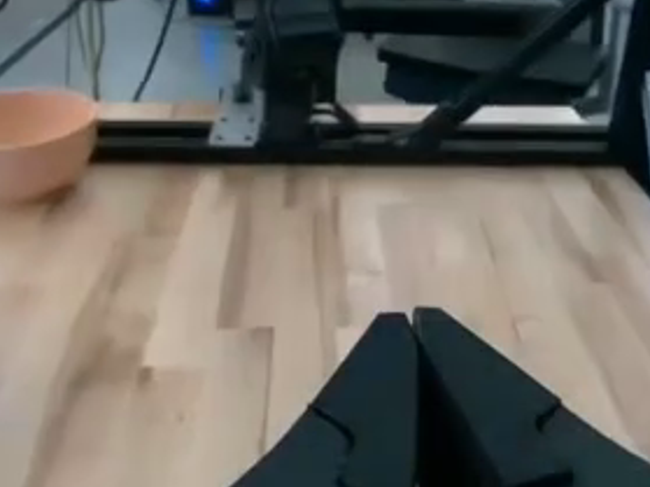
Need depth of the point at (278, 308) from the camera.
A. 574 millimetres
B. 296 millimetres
A

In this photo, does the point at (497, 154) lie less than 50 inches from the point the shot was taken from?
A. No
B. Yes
B

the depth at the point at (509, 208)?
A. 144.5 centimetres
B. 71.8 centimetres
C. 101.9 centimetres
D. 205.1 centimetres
B

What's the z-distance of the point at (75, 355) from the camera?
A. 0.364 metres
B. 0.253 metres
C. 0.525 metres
C

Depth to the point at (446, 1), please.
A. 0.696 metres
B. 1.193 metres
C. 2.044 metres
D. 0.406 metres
B

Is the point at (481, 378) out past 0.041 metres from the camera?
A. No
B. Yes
B

